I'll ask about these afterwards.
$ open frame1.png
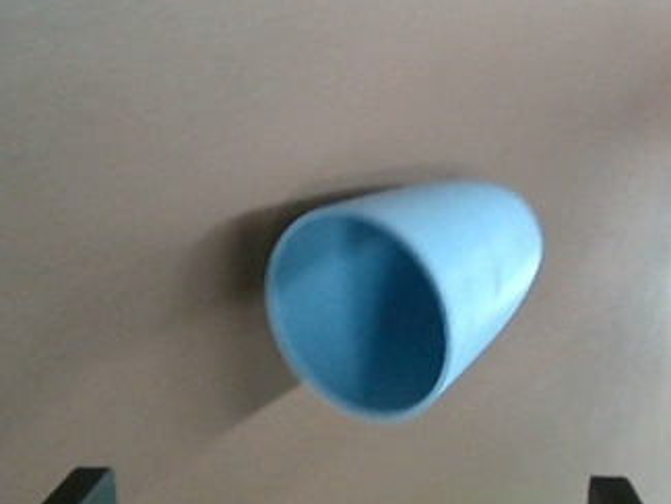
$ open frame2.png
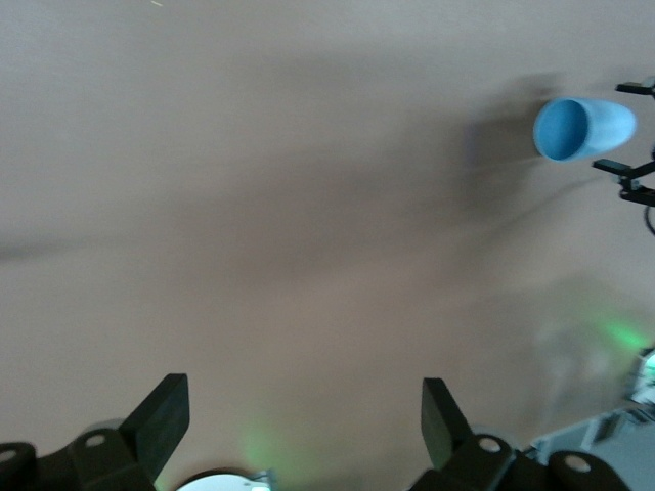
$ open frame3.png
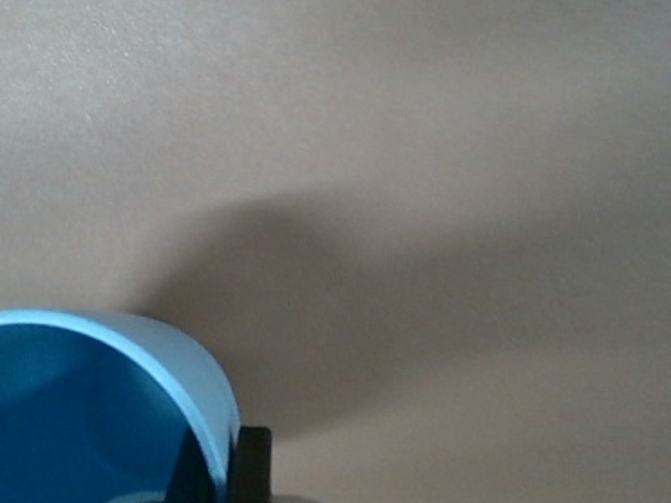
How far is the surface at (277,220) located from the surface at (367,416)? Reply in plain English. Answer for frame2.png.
It's about 15.9 inches.
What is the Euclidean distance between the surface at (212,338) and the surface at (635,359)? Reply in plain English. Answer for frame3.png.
Looks like 5.3 inches.
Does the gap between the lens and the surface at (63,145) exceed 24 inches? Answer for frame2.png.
no
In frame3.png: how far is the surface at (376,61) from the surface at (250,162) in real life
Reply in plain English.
About 1.9 inches apart.
